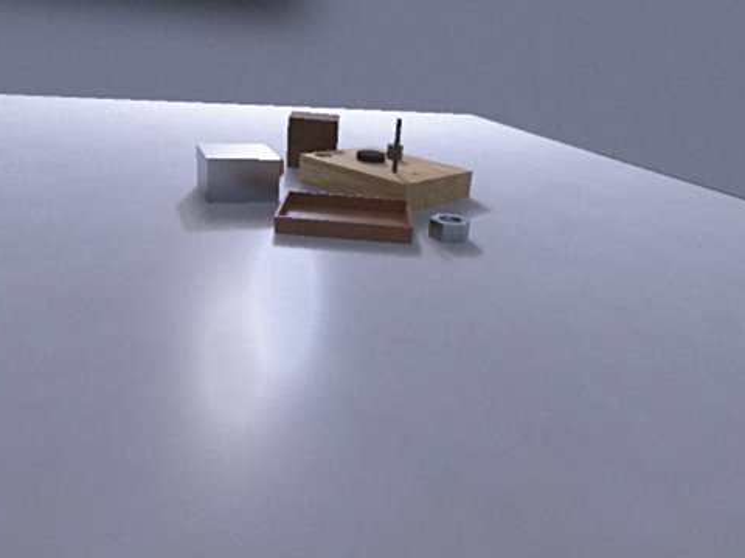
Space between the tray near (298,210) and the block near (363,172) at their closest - 0.2 inches
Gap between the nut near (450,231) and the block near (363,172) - 2.2 inches
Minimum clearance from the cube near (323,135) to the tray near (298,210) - 6.5 inches
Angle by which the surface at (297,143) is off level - 90 deg
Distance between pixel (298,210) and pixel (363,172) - 3.4 inches
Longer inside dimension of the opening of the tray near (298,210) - 4.4 inches
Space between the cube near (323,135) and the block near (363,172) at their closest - 0.6 inches
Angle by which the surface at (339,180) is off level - 90 deg
